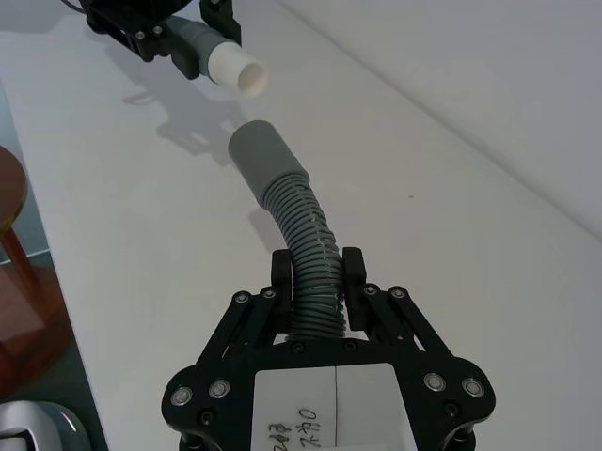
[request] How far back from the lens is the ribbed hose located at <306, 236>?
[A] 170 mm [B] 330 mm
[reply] [A]
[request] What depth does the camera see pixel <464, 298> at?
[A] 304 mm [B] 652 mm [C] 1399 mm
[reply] [A]
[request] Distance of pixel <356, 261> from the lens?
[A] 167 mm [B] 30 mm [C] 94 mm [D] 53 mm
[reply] [A]
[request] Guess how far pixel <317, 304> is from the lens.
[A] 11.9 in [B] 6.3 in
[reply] [B]
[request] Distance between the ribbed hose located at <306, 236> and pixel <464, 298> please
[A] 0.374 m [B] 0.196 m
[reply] [B]
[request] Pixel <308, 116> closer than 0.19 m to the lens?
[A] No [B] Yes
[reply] [A]
